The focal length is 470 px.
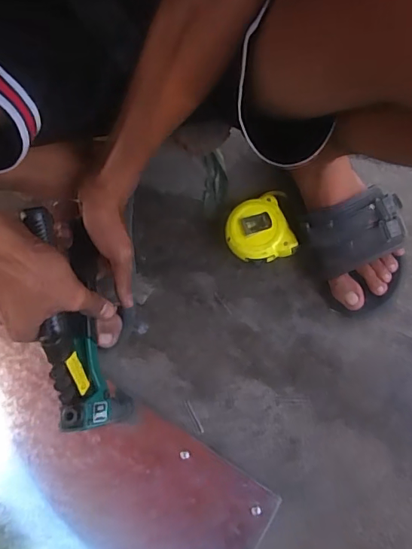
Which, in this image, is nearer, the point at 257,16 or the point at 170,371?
the point at 257,16

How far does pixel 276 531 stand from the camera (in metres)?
0.498

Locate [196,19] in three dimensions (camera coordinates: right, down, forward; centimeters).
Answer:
(-0.6, -18.6, 32.9)

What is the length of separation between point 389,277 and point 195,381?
0.824ft

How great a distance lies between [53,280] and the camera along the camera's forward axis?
1.319ft

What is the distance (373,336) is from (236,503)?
225 millimetres

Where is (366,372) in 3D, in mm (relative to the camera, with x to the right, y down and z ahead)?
(180, 108, 521)

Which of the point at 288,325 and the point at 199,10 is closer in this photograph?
the point at 199,10

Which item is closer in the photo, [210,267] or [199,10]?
[199,10]

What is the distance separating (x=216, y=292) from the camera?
1.910ft

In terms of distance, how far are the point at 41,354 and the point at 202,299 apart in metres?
0.188

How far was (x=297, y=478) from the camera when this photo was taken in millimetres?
511

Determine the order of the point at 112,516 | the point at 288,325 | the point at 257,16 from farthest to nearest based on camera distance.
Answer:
the point at 288,325 → the point at 112,516 → the point at 257,16

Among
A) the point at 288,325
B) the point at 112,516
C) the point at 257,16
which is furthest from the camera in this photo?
the point at 288,325

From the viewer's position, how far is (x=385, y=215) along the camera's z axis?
1.649ft

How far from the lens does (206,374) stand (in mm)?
558

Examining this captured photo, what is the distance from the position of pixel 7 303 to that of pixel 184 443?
231mm

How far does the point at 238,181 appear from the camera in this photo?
604mm

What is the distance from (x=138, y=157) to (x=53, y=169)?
116mm

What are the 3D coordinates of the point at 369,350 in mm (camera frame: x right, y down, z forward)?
(187, 85, 528)

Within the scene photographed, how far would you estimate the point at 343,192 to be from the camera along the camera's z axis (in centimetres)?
50.2

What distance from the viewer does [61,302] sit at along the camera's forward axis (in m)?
0.408

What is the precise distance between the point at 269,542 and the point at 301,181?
0.374 metres
